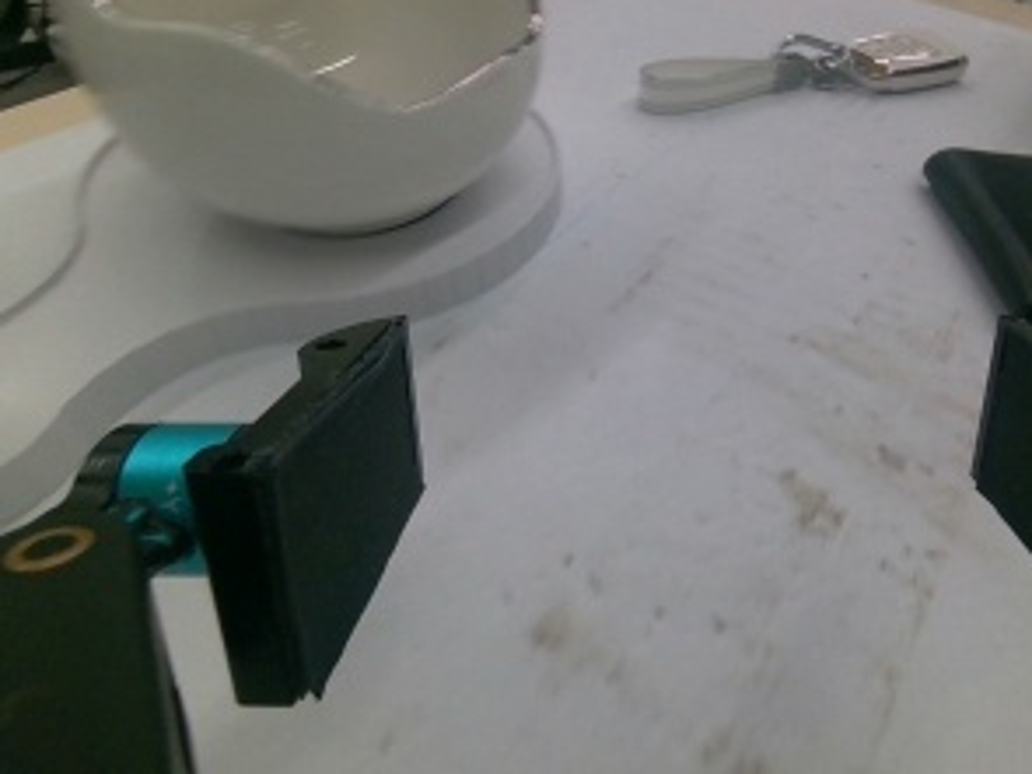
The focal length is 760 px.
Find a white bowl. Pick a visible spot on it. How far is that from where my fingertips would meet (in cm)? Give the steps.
Where the fingertips would meet: at (695, 404), depth: about 11.4 cm
White bowl: at (302, 99), depth: about 18.9 cm
Forward = object depth - fingertip depth = 18.9 - 11.4 = 7.5 cm
Right of the fingertips: about -9.2 cm
Down from the fingertips: about -7.1 cm
Total distance = sqrt(forward^2 + right^2 + down^2) = sqrt(7.5^2 + (-9.2)^2 + (-7.1)^2) = 13.8 cm
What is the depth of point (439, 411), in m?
0.217
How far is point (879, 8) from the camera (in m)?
0.485
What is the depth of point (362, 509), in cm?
8.4
